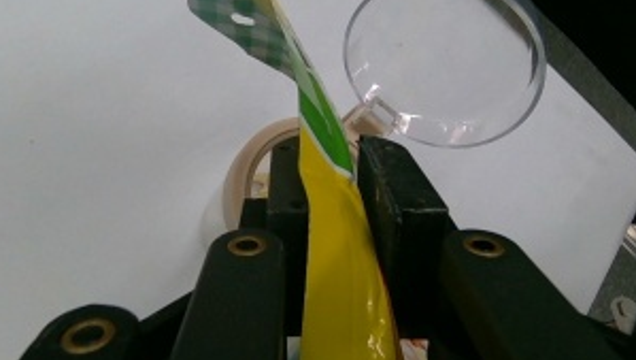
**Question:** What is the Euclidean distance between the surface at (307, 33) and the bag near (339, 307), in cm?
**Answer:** 29.9 cm.

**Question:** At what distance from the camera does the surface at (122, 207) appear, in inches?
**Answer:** 10.4 in.

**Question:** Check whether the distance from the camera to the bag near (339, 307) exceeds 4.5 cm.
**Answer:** Yep.

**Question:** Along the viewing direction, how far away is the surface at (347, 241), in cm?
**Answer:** 8.6 cm.

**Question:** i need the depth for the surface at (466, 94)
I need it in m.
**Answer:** 0.192 m.

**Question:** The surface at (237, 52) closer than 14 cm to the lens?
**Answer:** Nope.

